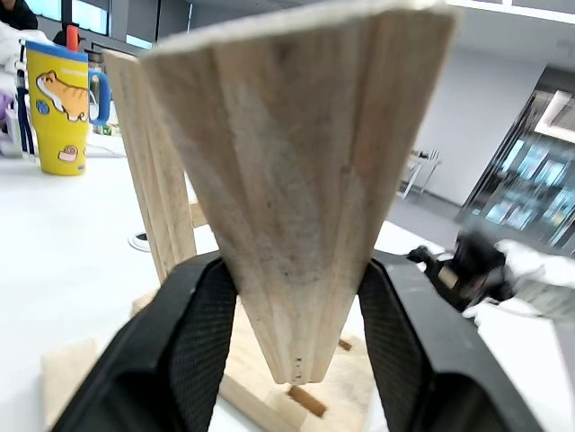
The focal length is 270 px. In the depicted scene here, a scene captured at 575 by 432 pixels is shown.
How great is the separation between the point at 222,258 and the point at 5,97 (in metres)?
0.661

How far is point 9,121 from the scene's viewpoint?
0.475 meters

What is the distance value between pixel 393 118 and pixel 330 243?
31 mm

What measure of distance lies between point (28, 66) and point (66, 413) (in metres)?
0.612

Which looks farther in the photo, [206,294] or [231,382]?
[231,382]

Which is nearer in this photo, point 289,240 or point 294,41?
point 294,41

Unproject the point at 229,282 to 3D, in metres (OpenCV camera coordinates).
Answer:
(-0.020, 0.015, 0.085)

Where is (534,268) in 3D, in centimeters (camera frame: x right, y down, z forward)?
(27.9, 3.8, 31.5)

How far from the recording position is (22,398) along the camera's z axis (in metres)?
0.190

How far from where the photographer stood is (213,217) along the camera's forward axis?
0.211 feet

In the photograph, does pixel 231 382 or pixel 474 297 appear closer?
pixel 231 382

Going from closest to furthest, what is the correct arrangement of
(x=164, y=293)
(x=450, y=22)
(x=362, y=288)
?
(x=450, y=22) < (x=164, y=293) < (x=362, y=288)

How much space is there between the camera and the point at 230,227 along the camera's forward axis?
0.215ft

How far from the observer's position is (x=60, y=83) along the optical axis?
1.427 ft

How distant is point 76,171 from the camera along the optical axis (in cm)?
51.9

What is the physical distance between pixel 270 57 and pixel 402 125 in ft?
0.086

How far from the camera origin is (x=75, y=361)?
207 millimetres

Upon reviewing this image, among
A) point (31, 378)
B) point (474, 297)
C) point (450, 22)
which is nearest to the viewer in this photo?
point (450, 22)

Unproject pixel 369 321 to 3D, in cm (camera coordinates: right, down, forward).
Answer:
(2.3, 2.6, 8.1)

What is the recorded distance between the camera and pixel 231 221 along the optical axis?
0.211 ft

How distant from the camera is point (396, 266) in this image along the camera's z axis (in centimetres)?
7.2

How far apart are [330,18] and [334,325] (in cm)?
9.4

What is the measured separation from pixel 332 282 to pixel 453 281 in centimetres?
28.4
